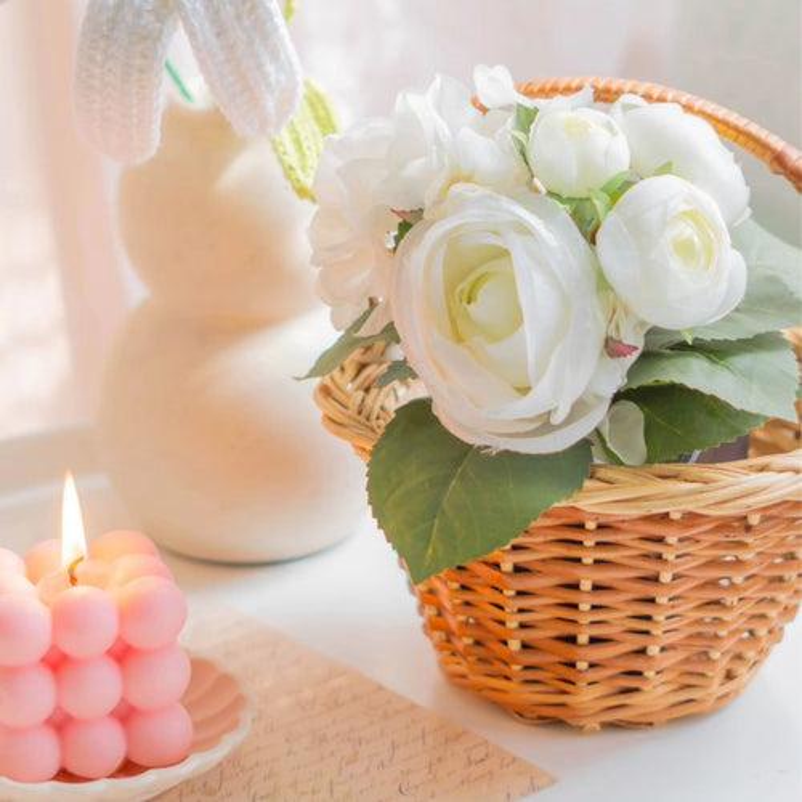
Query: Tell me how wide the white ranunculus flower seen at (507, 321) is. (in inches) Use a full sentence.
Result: The true width of the white ranunculus flower seen at (507, 321) is 2.3 inches.
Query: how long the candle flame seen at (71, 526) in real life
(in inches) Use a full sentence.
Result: Judging from the image, the candle flame seen at (71, 526) is about 1.1 inches long.
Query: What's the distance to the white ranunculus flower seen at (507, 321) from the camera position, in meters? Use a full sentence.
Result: The white ranunculus flower seen at (507, 321) is at a depth of 0.616 meters.
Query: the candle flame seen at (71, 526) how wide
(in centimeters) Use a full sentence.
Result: A grasp on the candle flame seen at (71, 526) requires a jaw opening of about 0.6 centimeters.
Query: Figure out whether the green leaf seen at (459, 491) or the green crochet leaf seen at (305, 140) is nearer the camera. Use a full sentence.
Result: Between the green crochet leaf seen at (305, 140) and the green leaf seen at (459, 491), the one more in the foreground is the green leaf.
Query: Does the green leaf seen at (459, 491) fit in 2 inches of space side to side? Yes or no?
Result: no
